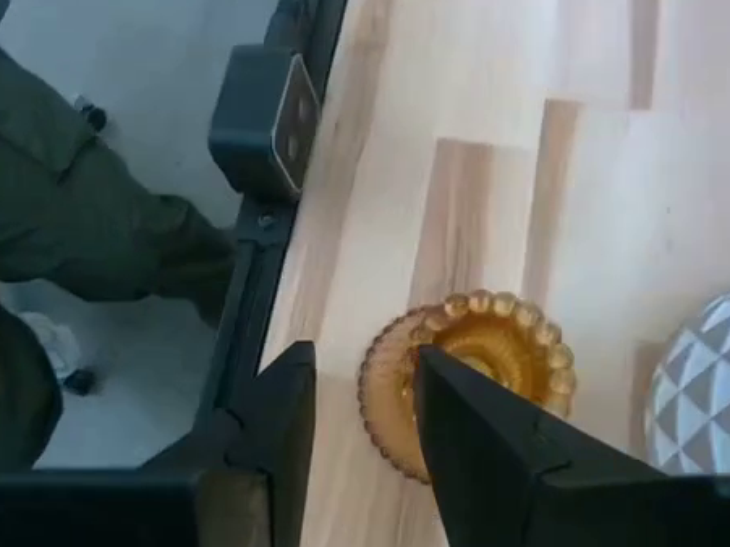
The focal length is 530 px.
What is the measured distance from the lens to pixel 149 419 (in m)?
1.03

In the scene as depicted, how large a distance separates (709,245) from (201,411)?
202mm

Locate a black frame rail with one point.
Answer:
[256, 275]

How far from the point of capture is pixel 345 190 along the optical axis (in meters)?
0.22

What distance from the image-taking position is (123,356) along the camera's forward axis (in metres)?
1.06

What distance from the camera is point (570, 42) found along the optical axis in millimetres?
235

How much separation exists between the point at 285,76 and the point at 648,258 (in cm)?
15.3

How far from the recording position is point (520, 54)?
0.23 metres

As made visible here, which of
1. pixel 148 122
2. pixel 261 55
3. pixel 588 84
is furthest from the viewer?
pixel 148 122

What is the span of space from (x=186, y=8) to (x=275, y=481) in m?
1.47

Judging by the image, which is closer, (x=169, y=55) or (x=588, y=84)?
(x=588, y=84)

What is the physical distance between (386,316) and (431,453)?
113 millimetres

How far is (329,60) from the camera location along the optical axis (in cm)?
23.7

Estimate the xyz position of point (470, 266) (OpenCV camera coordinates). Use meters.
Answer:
(0.040, -0.003, 0.209)

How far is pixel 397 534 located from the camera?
182mm

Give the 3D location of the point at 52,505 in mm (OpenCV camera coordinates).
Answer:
(-21, 15, 33)

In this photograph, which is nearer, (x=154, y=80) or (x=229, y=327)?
(x=229, y=327)

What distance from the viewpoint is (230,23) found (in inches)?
49.86
